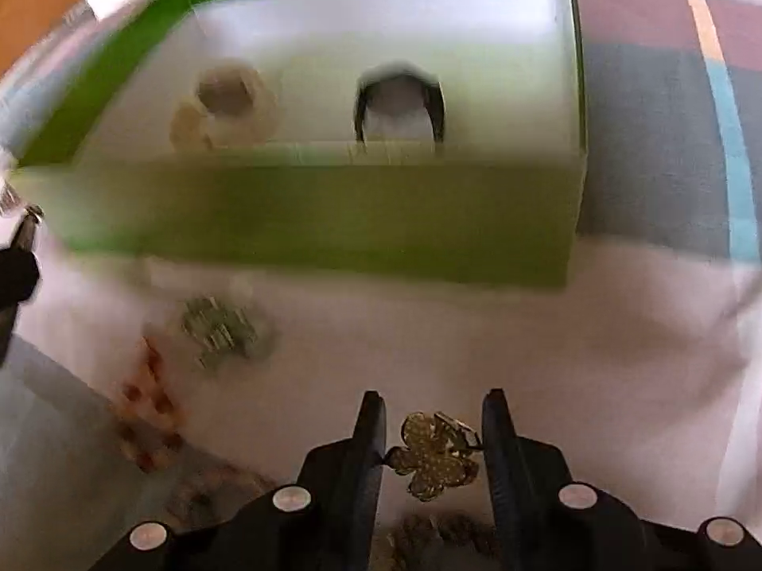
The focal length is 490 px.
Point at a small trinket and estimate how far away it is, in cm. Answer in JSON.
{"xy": [437, 447], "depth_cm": 11.9}
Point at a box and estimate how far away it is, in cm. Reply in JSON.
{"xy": [472, 9], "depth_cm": 28.0}
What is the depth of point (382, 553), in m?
0.144
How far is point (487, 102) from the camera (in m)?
0.247
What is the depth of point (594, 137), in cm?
22.4
